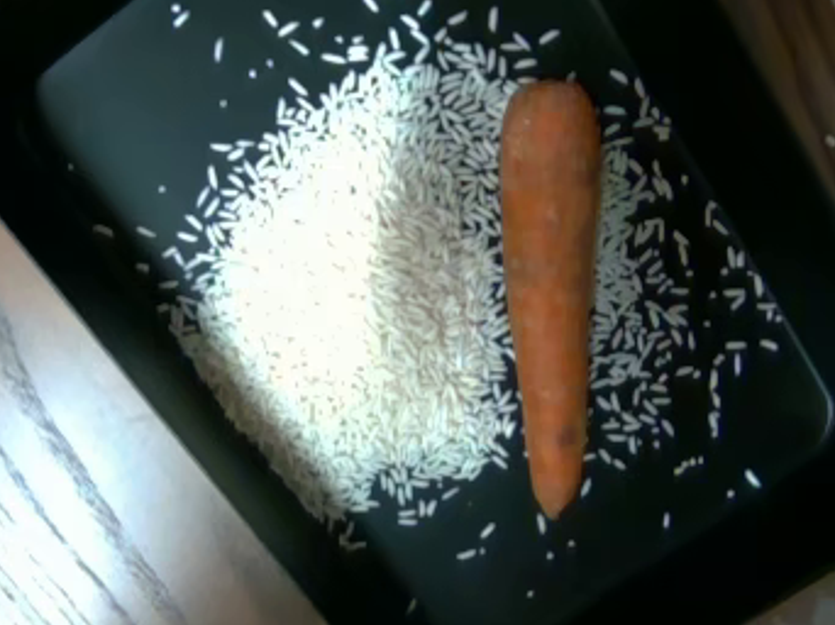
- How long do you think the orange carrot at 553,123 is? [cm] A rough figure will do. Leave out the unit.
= 14
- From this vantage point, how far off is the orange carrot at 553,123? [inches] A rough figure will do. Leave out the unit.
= 9
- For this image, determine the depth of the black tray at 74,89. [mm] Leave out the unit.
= 238
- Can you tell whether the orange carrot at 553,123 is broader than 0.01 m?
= Yes
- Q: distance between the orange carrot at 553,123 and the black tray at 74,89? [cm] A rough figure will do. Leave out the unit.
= 14
